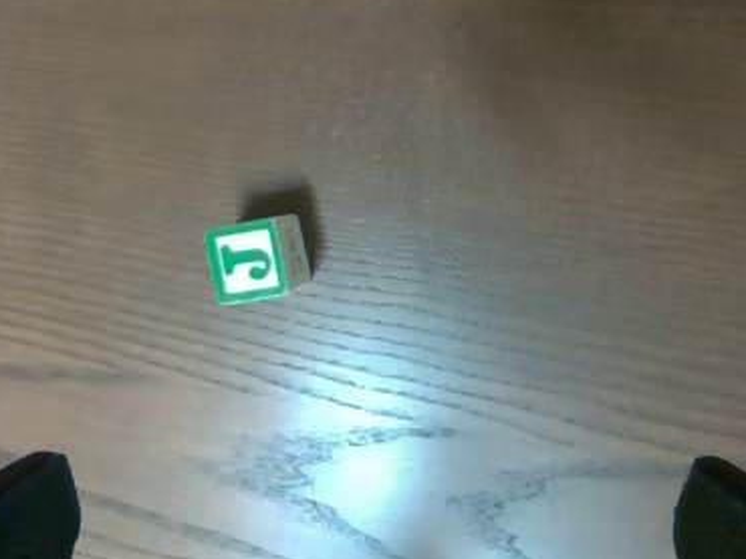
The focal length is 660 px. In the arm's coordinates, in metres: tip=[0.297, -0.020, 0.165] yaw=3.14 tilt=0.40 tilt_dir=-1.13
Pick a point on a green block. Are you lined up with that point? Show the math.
Green block: at (259, 265)
Where the gripper would land: (445, 301)
Error right in the picture ≈ -0.068 m
Error up in the picture ≈ 0.016 m
Picture right, in the arm's axes = (cos(yaw), sin(yaw)) = (cos(3.14), sin(3.14)) = (-1.000, 0.002)
Picture up, in the arm's axes = (-sin(yaw), cos(yaw)) = (-0.002, -1.000)
Move = error right × picture right + error up × picture up = -0.068 × (-1.000, 0.002) + 0.016 × (-0.002, -1.000) = (0.068, -0.016) m
Goal = tip + move = (0.297, -0.020) + (0.068, -0.016) = (0.365, -0.036) m
Distance to move = √(0.068² + (-0.016)²) = 0.070 m
Lined up (within 0.02 m)? 0.070 ≥ 0.02, so no
